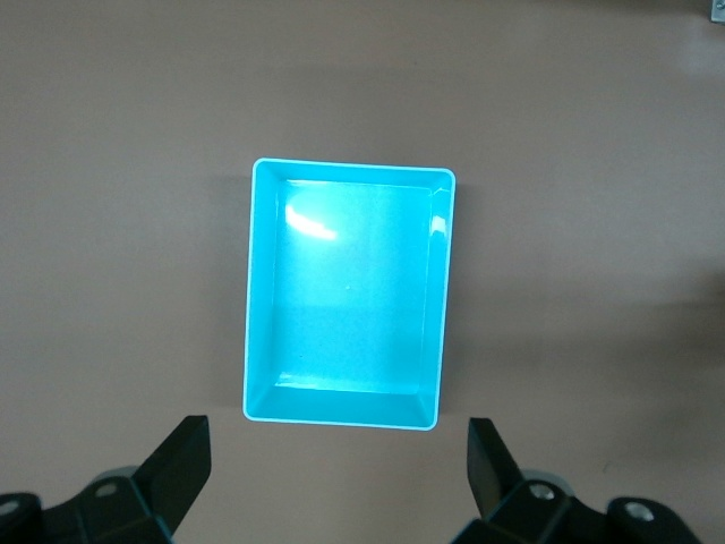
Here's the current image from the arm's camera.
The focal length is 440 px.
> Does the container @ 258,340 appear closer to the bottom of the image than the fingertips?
No.
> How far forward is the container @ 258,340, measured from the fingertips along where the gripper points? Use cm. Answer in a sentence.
The approach depth from the fingertips to the container @ 258,340 is about 40.5 cm.
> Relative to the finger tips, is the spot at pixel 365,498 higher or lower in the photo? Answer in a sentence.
The spot at pixel 365,498 is lower in the photo.
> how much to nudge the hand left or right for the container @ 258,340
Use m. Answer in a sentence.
In the left-right direction, the container @ 258,340 is displaced from the claw by 0.130 m left.
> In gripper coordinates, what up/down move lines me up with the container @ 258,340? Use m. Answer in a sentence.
The gripper's vertical error to the container @ 258,340, expressed in its own frame, is 0.057 m down.
